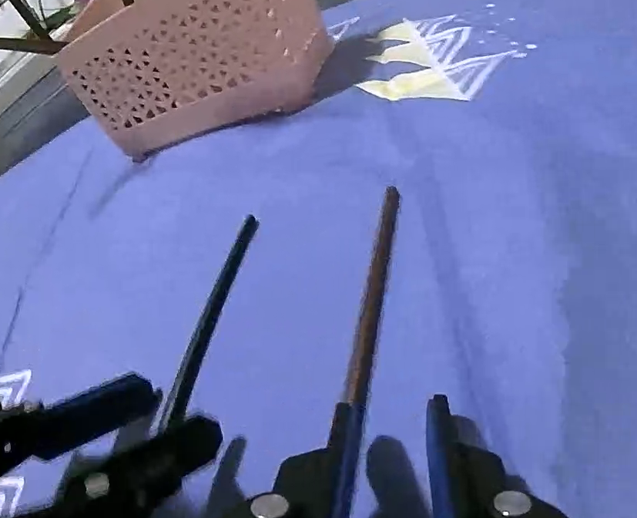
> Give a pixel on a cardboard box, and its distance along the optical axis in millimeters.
I can't find the cardboard box in this picture.
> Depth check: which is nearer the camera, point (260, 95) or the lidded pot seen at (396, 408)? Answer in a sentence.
The camera can't see the lidded pot from here.
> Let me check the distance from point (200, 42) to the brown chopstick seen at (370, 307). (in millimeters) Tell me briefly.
Looks like 186 mm.
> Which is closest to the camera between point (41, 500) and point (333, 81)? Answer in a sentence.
Point (41, 500) is nearer the lens.
